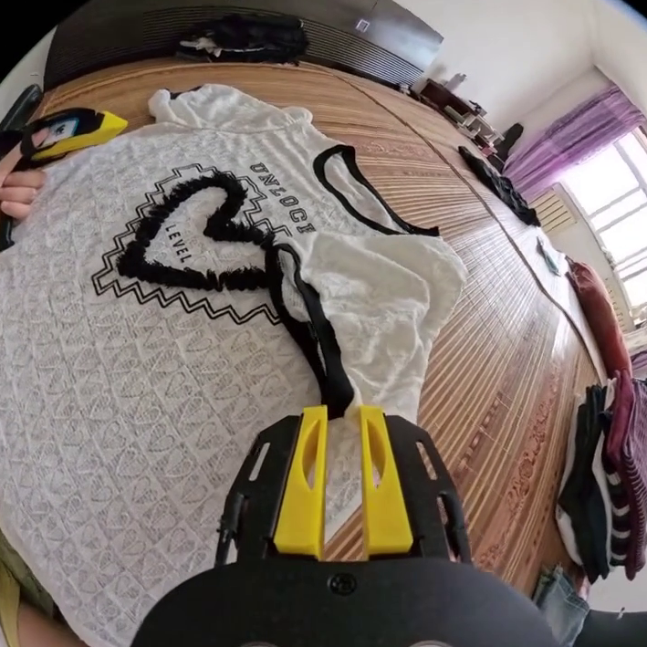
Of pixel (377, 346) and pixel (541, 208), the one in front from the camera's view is pixel (377, 346).
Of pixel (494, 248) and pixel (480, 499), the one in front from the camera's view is pixel (480, 499).
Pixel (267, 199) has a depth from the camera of 34.6 centimeters.
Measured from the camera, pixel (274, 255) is 30.3 centimeters away.
